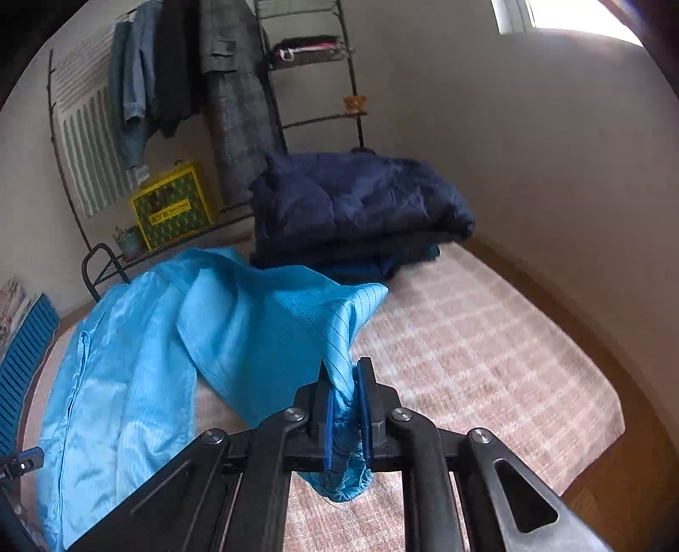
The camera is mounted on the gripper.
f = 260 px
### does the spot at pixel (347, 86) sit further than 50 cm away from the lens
Yes

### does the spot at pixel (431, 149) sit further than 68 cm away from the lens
Yes

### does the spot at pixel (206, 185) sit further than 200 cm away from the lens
No

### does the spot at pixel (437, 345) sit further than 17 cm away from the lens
Yes

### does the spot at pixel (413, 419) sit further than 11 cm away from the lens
No

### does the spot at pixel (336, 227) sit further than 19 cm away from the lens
Yes

